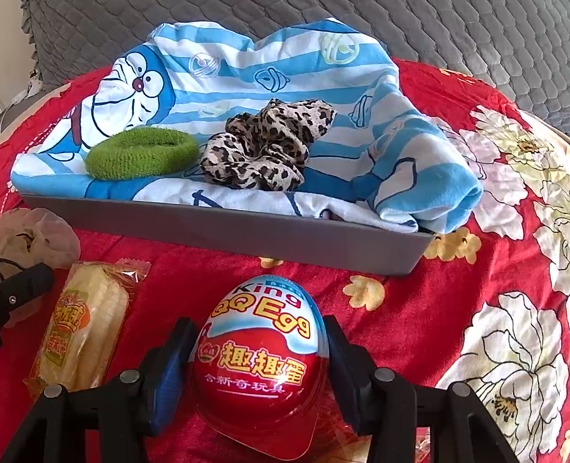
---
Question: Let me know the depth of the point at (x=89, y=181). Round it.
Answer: 14 cm

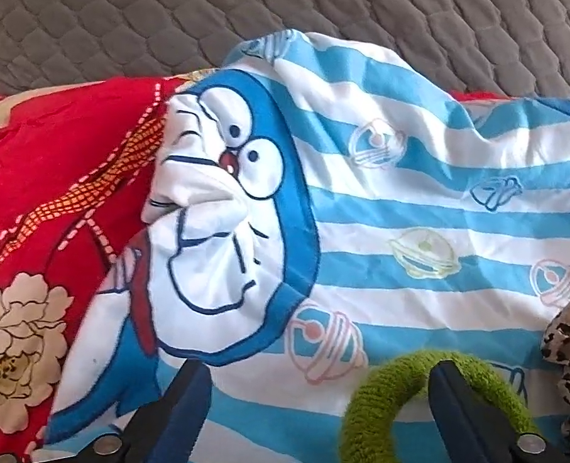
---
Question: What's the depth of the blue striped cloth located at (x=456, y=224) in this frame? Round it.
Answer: 21 cm

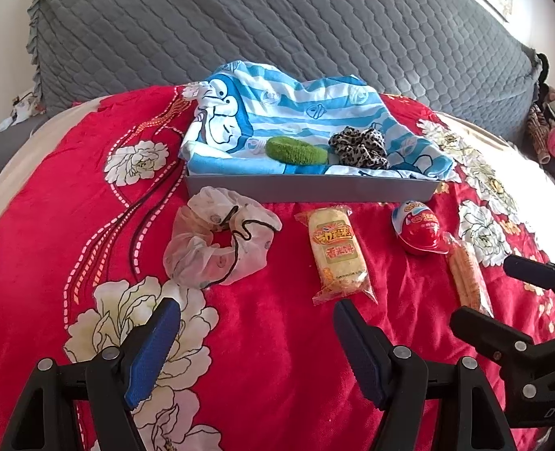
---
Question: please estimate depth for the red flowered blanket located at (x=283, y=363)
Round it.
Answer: 16 cm

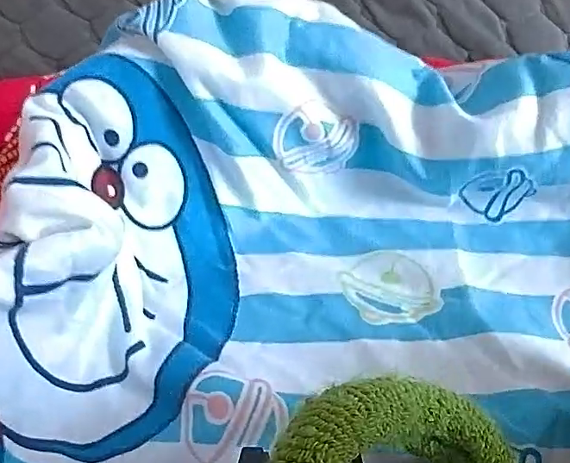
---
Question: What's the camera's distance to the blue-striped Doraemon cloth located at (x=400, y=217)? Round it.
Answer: 22 cm

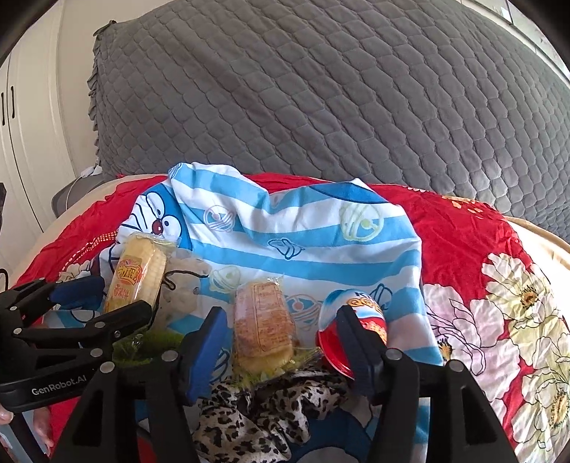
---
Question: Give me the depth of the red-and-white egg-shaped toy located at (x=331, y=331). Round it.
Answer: 12 cm

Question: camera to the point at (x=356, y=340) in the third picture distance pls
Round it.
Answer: 9 cm

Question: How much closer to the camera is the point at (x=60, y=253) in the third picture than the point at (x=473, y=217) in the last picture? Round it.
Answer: 8 cm

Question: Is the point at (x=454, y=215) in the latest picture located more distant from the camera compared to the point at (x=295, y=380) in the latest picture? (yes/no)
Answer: yes

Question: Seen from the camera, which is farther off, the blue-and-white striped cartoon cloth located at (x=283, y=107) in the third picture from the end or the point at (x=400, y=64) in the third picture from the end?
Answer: the point at (x=400, y=64) in the third picture from the end

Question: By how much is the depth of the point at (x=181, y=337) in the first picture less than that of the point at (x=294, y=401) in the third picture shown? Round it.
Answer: 5 cm

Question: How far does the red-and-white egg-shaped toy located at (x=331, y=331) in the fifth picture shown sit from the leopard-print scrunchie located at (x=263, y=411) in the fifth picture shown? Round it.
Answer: 6 cm

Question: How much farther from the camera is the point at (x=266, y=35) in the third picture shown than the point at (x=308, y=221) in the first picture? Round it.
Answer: 38 cm

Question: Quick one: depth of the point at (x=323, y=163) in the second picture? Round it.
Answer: 21 cm

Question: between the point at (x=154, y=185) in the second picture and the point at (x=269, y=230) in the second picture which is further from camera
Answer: the point at (x=269, y=230) in the second picture

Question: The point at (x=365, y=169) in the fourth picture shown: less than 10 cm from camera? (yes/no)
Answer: no

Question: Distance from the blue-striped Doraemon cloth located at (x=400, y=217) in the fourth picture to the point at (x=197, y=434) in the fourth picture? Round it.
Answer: 12 cm

